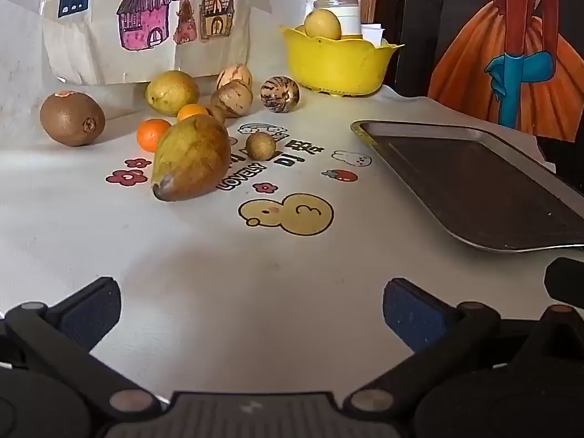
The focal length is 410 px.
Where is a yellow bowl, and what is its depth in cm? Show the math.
Location: (320, 63)
Edge pixels: (287, 57), (385, 72)
Size in pixels = √((385 − 287)² + (72 − 57)²) = 99 px
Real size ≈ 16.5 cm
Distance = focal length × real size ÷ size in pixels = 410 × 16.5 ÷ 99 = 68.3 cm
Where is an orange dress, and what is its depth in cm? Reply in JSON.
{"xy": [504, 26], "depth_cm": 88.6}
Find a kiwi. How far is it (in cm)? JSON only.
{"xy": [74, 121], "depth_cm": 32.9}
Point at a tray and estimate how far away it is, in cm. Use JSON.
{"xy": [496, 198], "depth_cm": 32.9}
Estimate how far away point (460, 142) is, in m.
0.48
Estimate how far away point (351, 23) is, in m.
0.62
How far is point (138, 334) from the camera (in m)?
0.16
